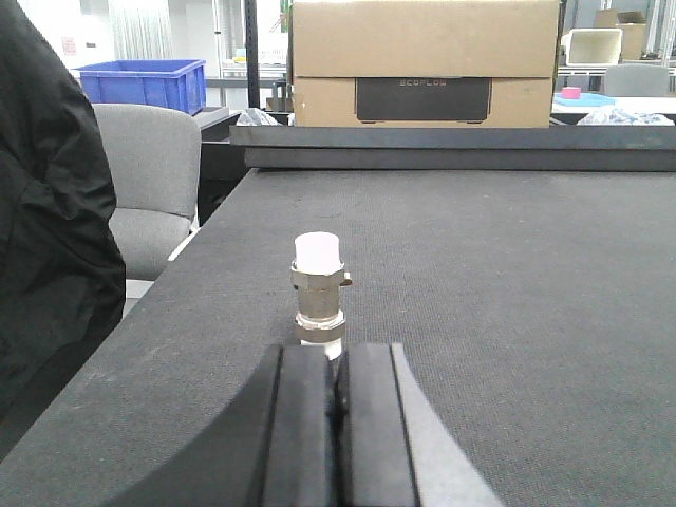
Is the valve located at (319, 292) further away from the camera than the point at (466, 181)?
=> No.
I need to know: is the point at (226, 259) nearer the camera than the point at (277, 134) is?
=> Yes.
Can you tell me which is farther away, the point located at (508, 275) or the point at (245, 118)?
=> I'd go with the point at (245, 118).
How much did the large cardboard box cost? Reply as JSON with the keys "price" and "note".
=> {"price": null, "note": "The photo does not show what the box cost, so I can't tell."}
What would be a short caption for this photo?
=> Gripper facing a small cylindrical fitting
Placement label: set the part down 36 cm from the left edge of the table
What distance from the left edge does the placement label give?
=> 36 cm
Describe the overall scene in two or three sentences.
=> A white and metallic cylindrical fitting stands upright on a dark grey work surface, with dark gripper fingers reaching in from the bottom edge. Behind it are a large cardboard box, a grey chair with dark fabric beside it, and a blue plastic bin. More containers and another work surface can be seen in the background.
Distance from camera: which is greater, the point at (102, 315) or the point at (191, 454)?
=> The point at (102, 315) is deeper.
